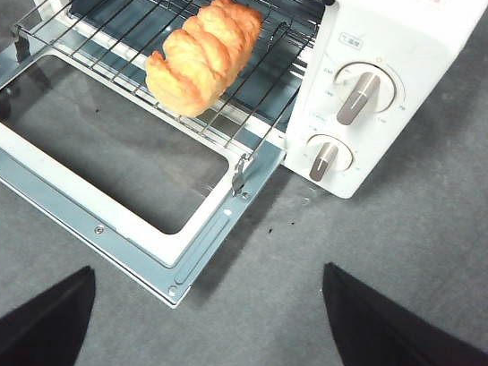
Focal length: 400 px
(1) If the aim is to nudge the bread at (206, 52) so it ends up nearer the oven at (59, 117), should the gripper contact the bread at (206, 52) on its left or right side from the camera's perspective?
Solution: Right.
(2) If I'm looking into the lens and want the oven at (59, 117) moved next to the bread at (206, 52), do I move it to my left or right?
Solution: Left.
